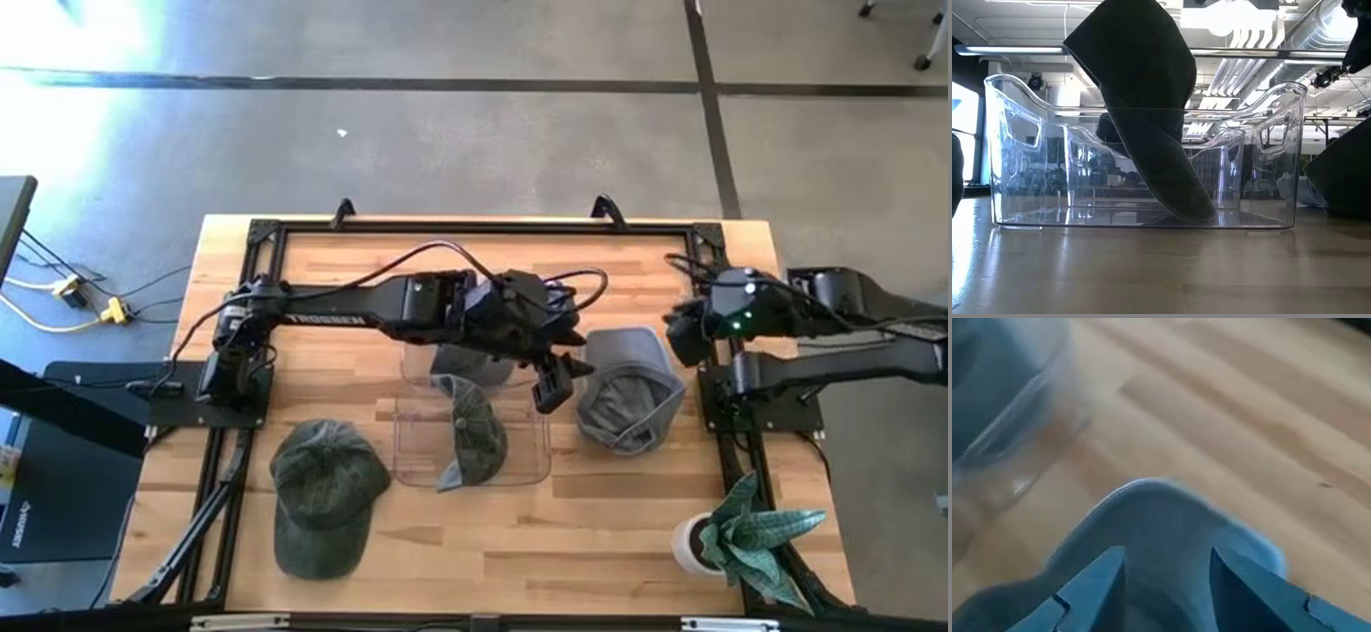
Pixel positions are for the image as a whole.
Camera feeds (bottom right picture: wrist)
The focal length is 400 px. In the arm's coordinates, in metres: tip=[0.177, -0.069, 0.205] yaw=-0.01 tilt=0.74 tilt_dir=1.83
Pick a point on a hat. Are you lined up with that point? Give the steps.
Hat: at (1158, 517)
Going straight down, the gripper lands at: (1214, 606)
Gap right in the picture ~ -0.039 m
Gap up in the picture ~ 0.068 m
Picture right, in the arm's axes = (cos(yaw), sin(yaw)) = (cos(-0.01), sin(-0.01)) = (1.000, -0.010)
Picture up, in the arm's axes = (-sin(yaw), cos(yaw)) = (0.010, 1.000)
Move = gap right * picture right + gap up * picture up = -0.039 * (1.000, -0.010) + 0.068 * (0.010, 1.000) = (-0.038, 0.068) m
Goal = tip + move = (0.177, -0.069) + (-0.038, 0.068) = (0.139, -0.001) m
Length of the move = sqrt((-0.038)**2 + 0.068**2) = 0.078 m
Lined up (within 0.02 m)? 0.078 >= 0.02, so no
